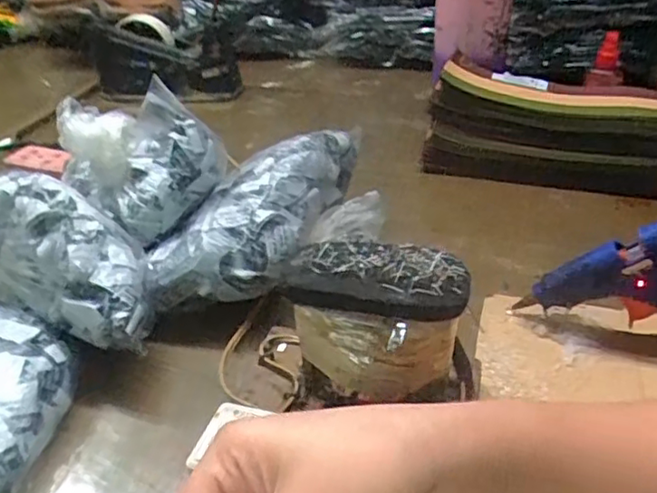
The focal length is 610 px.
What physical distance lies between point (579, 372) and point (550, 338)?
0.04m

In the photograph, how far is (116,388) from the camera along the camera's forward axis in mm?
450

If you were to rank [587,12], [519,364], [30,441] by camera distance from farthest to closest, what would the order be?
[587,12] > [519,364] > [30,441]

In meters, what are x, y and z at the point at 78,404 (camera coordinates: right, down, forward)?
(-0.174, 0.110, 0.436)

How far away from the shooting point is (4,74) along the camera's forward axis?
4.130ft

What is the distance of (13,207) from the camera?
44.0 cm

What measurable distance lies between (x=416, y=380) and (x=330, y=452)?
0.410 feet

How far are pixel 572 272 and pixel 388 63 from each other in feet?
2.14

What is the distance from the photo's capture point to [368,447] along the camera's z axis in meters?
0.22

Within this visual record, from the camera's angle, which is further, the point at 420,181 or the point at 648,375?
the point at 420,181

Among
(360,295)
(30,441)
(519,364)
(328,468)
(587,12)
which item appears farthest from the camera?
(587,12)

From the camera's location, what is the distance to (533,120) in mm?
631

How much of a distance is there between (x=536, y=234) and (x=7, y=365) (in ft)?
1.65

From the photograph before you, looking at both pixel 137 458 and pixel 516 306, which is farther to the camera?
pixel 516 306

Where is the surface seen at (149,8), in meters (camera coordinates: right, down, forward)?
(-0.300, -0.399, 1.043)

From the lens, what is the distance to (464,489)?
0.784 ft

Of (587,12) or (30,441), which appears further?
(587,12)

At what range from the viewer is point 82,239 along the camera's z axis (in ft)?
1.41

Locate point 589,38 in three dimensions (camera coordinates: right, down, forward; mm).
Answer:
(359, -286, 826)

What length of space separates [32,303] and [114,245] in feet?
0.25

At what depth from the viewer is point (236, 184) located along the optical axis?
1.632 ft

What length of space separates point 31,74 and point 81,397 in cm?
97.3

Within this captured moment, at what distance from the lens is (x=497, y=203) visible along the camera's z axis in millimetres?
655
